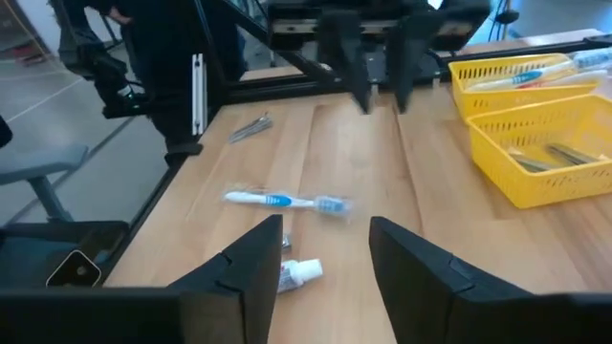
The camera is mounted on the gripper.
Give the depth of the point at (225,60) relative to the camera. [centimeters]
64.2
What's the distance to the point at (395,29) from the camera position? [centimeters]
26.1
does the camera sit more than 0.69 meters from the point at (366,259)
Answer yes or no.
No
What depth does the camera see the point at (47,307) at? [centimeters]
3.3
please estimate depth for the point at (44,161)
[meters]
0.714
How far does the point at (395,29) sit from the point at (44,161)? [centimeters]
82.0
